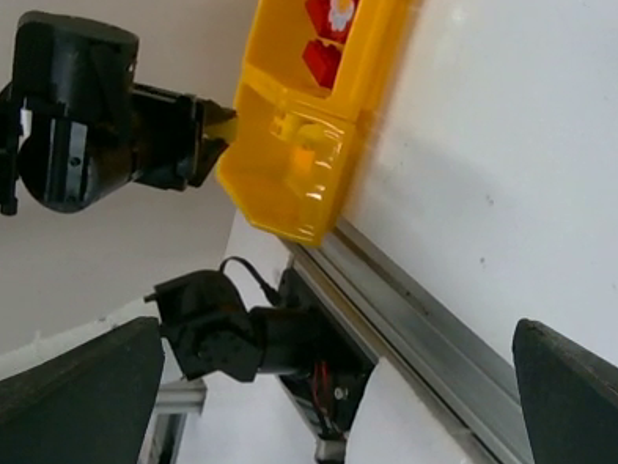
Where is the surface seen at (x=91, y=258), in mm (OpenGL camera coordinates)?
(-270, -34, -794)

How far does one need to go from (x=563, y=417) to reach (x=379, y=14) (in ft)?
1.477

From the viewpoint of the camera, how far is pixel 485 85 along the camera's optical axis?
1.388 ft

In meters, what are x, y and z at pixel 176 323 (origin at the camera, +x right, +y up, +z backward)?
(-0.105, -0.073, -0.501)

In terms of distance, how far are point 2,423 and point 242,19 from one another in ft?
2.353

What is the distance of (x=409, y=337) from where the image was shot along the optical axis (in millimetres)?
483

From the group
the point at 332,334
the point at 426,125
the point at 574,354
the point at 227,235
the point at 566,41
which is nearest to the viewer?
the point at 574,354

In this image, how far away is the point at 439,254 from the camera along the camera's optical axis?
44.7 centimetres

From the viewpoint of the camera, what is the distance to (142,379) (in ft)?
0.456

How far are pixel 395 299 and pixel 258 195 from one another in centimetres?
20.4

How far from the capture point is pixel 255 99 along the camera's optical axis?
66.7 centimetres

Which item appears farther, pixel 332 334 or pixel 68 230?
pixel 68 230

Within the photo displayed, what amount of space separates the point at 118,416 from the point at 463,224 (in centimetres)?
33.7

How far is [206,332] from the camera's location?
50.4cm

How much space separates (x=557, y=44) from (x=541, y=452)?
31.1 cm

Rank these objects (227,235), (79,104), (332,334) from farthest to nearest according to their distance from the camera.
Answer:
(227,235), (332,334), (79,104)

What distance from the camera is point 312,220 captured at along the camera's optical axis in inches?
22.26

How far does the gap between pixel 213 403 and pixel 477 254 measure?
1.808 feet

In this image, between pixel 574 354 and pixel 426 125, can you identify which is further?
pixel 426 125

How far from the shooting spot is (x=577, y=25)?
0.354m

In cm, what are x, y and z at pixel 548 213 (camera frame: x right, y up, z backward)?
(14.3, 1.1, -35.8)

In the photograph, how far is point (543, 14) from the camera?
382 millimetres

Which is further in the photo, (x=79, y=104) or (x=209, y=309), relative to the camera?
(x=209, y=309)
